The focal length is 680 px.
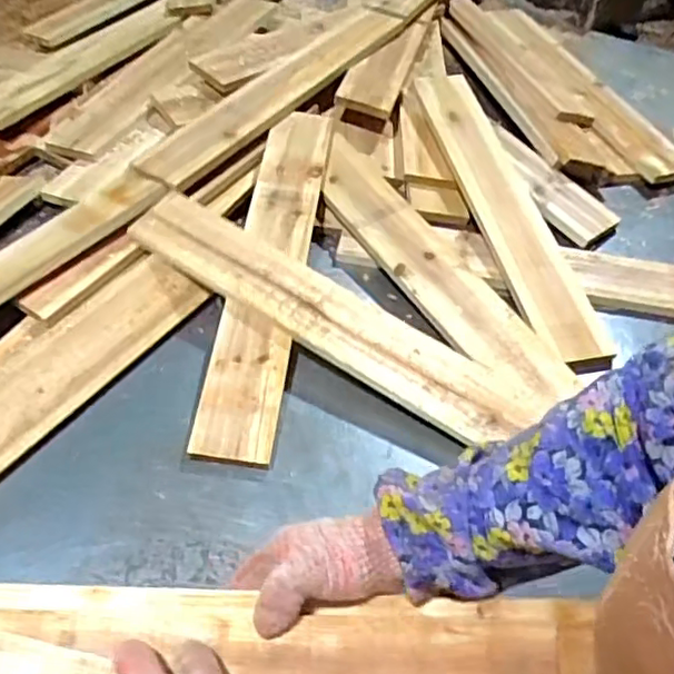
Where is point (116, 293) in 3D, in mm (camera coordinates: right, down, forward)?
(-239, -47, 740)

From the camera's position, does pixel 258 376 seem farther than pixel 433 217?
No

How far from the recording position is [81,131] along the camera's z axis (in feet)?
3.111

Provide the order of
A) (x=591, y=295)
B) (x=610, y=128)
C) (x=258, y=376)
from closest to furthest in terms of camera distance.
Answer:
(x=258, y=376), (x=591, y=295), (x=610, y=128)

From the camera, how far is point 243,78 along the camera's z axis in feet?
3.226

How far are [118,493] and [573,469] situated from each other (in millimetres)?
412

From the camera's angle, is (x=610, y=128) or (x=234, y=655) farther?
(x=610, y=128)

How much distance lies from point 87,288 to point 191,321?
0.386 ft

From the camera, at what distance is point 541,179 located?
0.913 meters

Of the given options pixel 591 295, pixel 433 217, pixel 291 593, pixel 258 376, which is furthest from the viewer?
pixel 433 217

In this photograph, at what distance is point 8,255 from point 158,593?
0.442 m

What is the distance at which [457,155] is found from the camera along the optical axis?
0.937m

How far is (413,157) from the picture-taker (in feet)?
3.130

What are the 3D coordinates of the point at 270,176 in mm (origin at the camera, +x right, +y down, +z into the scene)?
(-83, -201, 858)

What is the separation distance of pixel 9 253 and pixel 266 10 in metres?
0.691

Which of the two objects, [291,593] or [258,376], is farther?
[258,376]

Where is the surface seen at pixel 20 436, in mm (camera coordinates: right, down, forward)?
(-298, 94, 646)

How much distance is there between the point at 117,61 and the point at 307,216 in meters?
0.530

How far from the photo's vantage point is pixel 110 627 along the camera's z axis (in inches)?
17.67

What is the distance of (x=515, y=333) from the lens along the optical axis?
75.1cm

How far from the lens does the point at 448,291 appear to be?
78.0cm

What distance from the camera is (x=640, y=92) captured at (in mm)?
1115

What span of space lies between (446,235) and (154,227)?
0.354 metres
